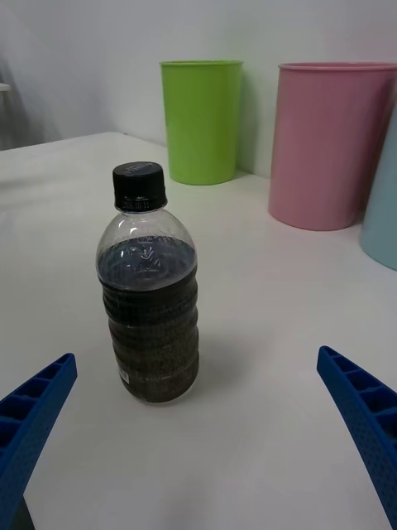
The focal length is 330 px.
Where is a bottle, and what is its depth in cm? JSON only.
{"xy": [146, 269], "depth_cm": 19.6}
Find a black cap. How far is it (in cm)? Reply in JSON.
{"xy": [132, 186], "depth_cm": 18.4}
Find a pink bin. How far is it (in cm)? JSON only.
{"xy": [328, 135], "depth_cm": 43.2}
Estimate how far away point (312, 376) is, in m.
0.283
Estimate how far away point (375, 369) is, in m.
0.289
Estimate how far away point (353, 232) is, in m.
0.505
